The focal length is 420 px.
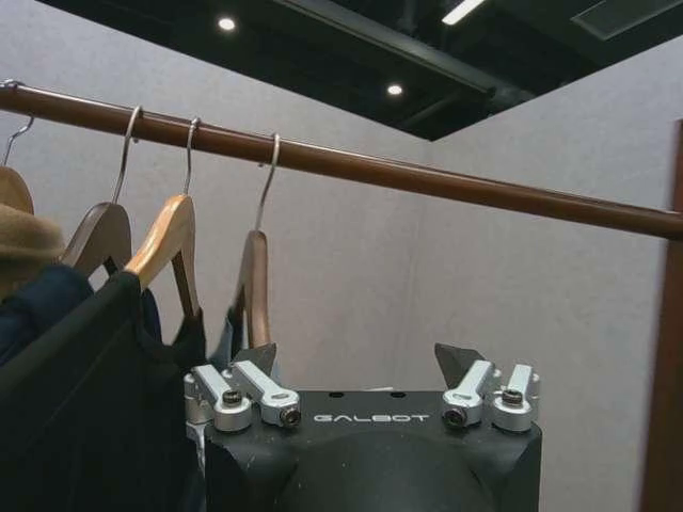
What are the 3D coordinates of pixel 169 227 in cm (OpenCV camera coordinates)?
(-11.8, -2.2, 29.3)

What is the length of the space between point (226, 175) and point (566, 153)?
1012mm

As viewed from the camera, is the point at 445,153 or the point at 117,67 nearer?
the point at 117,67

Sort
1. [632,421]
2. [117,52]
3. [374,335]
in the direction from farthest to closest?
[374,335]
[117,52]
[632,421]

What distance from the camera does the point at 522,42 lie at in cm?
326.4

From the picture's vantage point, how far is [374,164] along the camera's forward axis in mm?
341

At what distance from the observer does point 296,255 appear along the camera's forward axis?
4.813ft

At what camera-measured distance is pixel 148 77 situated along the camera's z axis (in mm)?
1286

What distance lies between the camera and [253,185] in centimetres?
139.5

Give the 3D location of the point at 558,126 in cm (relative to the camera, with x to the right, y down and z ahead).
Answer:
(61.2, -36.6, 114.5)

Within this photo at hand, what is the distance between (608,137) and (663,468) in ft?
2.923

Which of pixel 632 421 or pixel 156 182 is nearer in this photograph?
pixel 632 421

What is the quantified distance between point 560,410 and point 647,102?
29.13 inches

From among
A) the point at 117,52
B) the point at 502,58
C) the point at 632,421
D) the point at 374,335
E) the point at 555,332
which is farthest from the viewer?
the point at 502,58

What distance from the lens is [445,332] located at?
4.603ft

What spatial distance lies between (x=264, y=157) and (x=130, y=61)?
1.207 m

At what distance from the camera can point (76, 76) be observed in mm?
1212

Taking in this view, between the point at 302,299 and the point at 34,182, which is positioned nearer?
the point at 34,182

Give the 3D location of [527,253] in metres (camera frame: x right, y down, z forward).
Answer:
(0.531, -0.015, 1.158)

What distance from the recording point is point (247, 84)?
4.465 ft

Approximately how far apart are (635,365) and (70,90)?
1576 millimetres

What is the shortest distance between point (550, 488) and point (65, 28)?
70.32 inches

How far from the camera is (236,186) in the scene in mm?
1388
